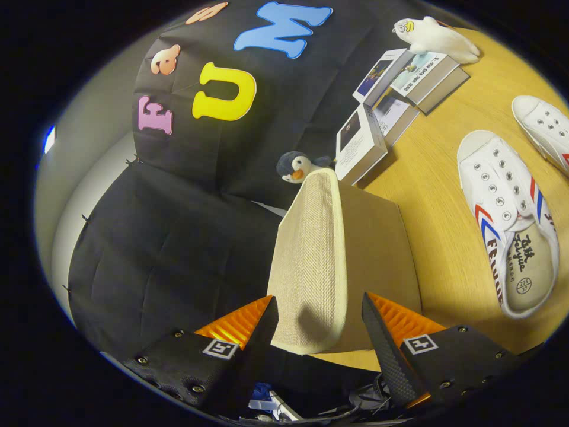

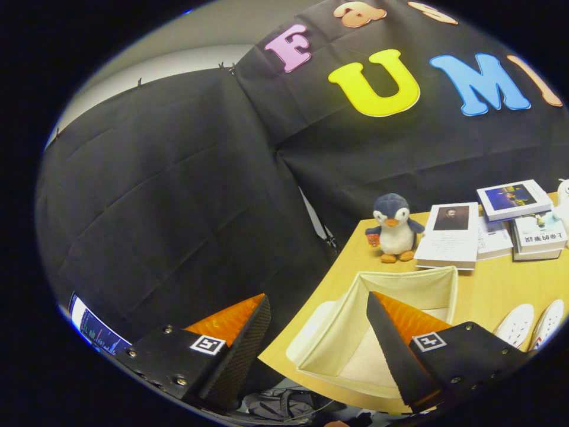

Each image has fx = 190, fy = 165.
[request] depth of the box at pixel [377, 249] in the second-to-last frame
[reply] I'd estimate 218 millimeters.
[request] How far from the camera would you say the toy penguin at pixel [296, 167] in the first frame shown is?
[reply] The toy penguin at pixel [296, 167] in the first frame shown sits about 547 millimeters away.
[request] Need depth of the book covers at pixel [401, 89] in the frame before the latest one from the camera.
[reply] Roughly 270 millimeters.
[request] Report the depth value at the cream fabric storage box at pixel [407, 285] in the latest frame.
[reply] 288 millimeters or so.
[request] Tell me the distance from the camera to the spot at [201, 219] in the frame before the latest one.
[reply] It's about 1024 millimeters away.
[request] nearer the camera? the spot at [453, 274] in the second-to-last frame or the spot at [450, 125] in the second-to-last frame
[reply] The spot at [453, 274] in the second-to-last frame is closest.
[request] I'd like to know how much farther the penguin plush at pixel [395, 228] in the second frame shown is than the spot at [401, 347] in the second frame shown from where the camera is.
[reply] Roughly 435 millimeters farther from the camera.
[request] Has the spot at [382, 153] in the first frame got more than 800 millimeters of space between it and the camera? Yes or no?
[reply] no
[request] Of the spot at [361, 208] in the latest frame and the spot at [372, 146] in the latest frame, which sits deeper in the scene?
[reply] The spot at [361, 208] in the latest frame is farther.
